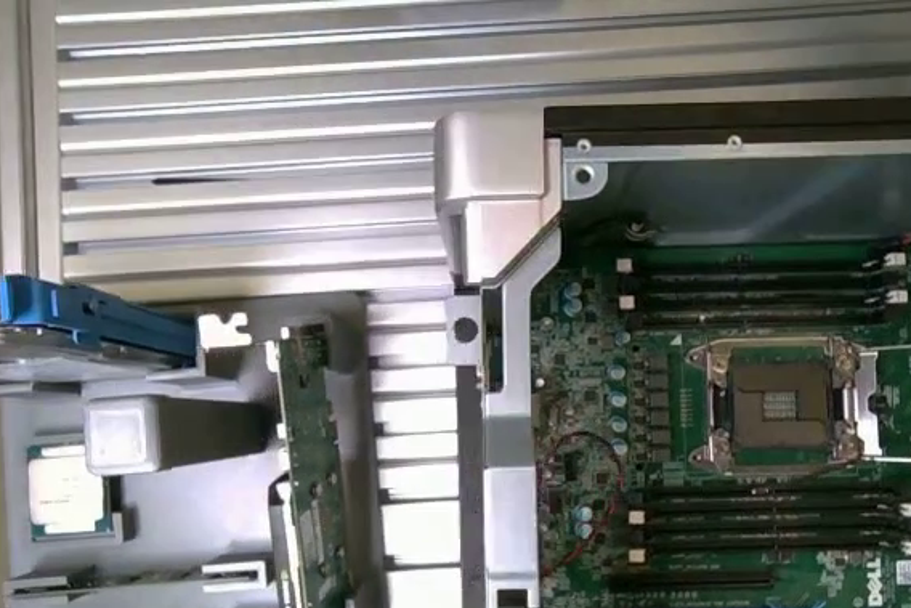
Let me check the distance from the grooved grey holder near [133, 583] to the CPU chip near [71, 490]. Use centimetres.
6.4
